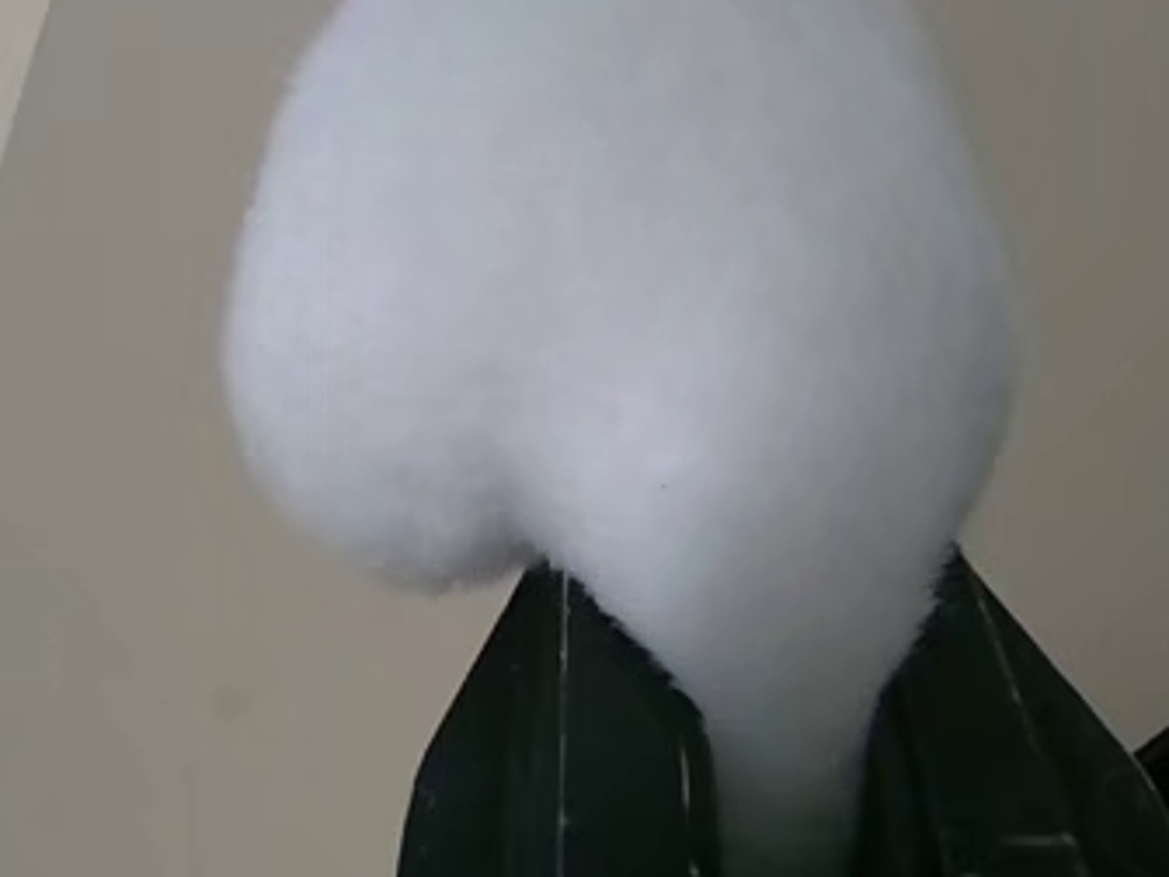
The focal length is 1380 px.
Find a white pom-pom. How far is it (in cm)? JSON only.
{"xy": [624, 269], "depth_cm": 6.7}
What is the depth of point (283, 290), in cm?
7.4
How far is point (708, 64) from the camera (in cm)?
7.0
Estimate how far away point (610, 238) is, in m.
0.07
